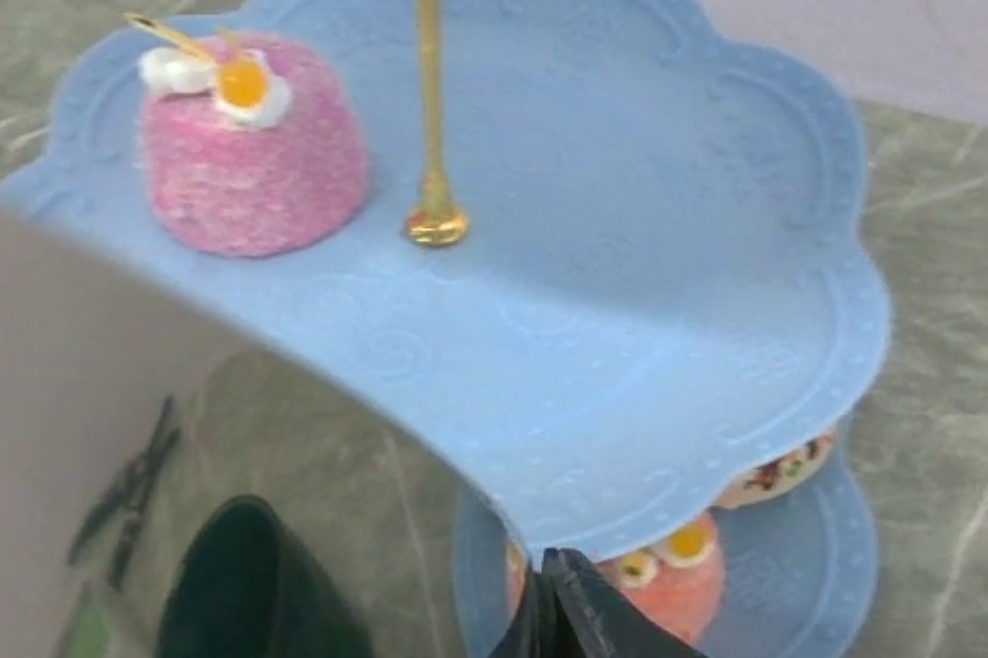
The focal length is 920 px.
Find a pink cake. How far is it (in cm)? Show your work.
Pixel: (261, 189)
Opposite edges: (149, 190), (351, 109)
Size in the image = sqrt((351 - 149)^2 + (190 - 109)^2) = 218 px
True size: about 5.0 cm
Depth = focal length * true size / size in the image = 920 * 5.0 / 218 = 21.1 cm
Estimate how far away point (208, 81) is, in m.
0.200
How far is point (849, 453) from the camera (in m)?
0.309
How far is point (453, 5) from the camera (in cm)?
25.2
